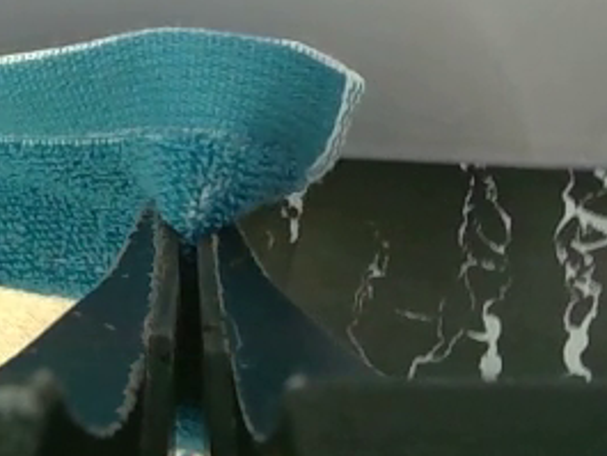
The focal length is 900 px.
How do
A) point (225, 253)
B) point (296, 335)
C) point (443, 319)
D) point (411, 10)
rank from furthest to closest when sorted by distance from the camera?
point (443, 319), point (411, 10), point (225, 253), point (296, 335)

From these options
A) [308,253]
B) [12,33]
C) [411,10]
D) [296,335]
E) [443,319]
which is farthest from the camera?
[308,253]

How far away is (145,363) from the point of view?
0.290 ft

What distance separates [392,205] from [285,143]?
0.298 m

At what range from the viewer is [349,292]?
41.8 cm

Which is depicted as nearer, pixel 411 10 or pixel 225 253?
pixel 225 253

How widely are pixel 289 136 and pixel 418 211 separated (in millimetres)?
295

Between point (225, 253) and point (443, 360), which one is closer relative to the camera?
point (225, 253)

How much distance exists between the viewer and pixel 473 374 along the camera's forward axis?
39.1 centimetres

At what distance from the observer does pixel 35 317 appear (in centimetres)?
16.6

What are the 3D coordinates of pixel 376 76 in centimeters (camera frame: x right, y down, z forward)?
(2.9, -6.1, 36.1)

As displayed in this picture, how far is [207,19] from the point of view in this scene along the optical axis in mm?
337

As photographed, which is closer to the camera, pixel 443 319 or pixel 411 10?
pixel 411 10

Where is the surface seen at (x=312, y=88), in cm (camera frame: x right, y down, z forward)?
(0.1, -2.0, 13.1)

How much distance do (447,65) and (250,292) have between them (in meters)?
0.254

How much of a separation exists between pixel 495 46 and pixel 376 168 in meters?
0.122

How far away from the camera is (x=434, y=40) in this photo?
0.325 meters

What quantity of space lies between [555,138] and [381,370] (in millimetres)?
323

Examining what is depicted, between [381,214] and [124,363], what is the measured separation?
0.346 m

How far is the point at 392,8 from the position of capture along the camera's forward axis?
0.309m

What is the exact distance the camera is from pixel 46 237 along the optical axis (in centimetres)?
15.5

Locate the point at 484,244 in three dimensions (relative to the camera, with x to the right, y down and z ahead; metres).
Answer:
(0.078, 0.006, 0.409)

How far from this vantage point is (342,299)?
418 millimetres
